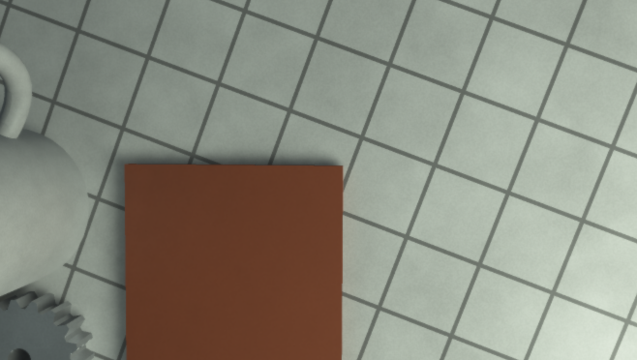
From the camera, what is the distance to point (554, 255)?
25.7 cm

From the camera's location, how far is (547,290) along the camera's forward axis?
25.9cm

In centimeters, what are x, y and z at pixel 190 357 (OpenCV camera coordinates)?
(-5.8, 8.0, 26.7)

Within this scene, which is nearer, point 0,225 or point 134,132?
point 0,225

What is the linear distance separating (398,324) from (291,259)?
0.056 metres

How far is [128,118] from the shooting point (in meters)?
0.267

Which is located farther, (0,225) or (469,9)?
(469,9)

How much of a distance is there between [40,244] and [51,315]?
0.044 m

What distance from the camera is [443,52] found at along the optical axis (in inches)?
10.04

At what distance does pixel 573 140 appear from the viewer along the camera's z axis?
0.253m

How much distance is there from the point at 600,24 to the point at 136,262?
0.750 feet

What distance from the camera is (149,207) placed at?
264 millimetres

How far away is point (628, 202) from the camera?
253 mm

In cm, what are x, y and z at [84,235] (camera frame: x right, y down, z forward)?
(-10.7, 2.6, 27.3)

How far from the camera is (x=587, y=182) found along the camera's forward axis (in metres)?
0.254

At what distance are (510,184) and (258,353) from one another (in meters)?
0.134
